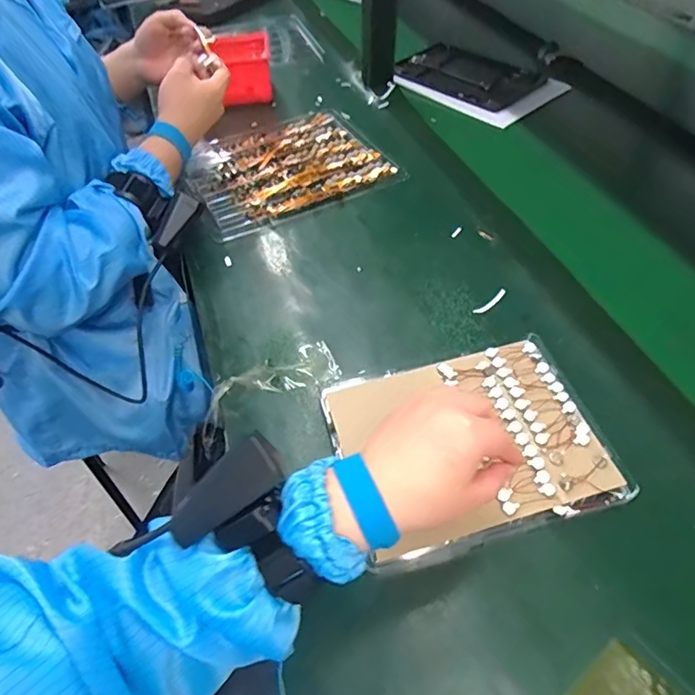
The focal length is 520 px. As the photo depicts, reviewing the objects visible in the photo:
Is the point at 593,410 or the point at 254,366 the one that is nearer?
the point at 593,410

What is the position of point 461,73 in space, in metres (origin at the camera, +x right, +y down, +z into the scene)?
(0.192, -0.462, 0.878)

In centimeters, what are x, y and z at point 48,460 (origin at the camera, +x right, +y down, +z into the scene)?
(-43.9, 16.6, 76.4)

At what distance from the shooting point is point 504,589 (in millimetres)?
379

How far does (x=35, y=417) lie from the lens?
0.71 meters

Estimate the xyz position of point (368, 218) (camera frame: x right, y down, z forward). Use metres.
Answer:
(0.027, -0.162, 0.652)

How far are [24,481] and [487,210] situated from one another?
51.57 inches

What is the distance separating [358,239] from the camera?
62.5cm

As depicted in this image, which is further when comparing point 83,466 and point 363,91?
point 83,466

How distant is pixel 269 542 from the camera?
0.29 metres

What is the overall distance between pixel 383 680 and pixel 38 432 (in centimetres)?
59.8

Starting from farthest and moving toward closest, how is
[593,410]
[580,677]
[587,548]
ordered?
1. [593,410]
2. [587,548]
3. [580,677]

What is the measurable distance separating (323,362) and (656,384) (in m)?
0.30

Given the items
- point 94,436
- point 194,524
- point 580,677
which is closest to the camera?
point 194,524

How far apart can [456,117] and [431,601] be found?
2.231 ft

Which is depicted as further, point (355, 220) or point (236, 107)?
point (236, 107)

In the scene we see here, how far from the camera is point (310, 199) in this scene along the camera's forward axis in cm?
67.3

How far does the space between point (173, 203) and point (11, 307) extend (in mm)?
200

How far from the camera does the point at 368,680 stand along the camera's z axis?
13.58 inches

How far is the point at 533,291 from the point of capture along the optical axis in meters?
0.54

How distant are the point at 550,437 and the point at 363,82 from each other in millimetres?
681

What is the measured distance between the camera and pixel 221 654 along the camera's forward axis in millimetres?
293

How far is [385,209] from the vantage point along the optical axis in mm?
661
